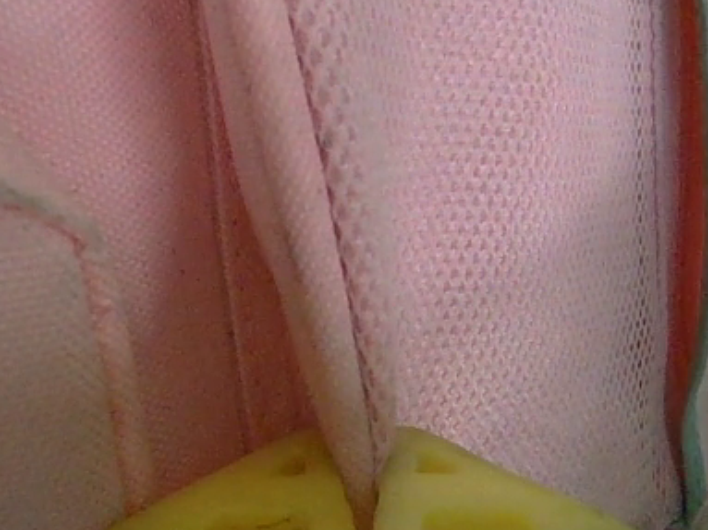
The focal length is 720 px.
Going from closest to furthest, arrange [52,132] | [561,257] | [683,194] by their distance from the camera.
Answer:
[52,132], [561,257], [683,194]

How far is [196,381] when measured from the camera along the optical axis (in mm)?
86

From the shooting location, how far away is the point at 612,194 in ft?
0.37

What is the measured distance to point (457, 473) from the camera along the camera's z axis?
0.262 ft

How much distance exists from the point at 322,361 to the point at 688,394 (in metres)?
0.09

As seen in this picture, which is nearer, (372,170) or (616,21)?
(372,170)

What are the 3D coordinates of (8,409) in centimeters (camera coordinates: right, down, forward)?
(-3.3, 1.4, 7.0)

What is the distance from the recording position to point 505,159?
3.78 inches

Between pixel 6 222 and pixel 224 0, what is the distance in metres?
0.03

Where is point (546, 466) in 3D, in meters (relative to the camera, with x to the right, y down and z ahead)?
(0.029, 0.030, 0.111)

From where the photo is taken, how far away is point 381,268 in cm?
7.7

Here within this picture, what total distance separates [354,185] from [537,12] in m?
0.04

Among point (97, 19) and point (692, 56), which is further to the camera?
point (692, 56)

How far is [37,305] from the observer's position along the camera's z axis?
0.230 feet

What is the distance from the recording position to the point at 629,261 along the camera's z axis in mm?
119

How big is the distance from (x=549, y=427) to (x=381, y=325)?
0.149ft

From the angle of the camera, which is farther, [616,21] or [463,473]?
[616,21]

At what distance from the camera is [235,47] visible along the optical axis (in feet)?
0.23

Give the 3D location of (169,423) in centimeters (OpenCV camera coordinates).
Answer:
(-2.1, 1.8, 8.4)

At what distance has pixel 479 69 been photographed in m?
0.09

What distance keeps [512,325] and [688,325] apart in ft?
0.16

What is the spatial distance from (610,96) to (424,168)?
0.138 feet

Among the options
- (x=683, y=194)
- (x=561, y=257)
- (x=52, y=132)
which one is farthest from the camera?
(x=683, y=194)
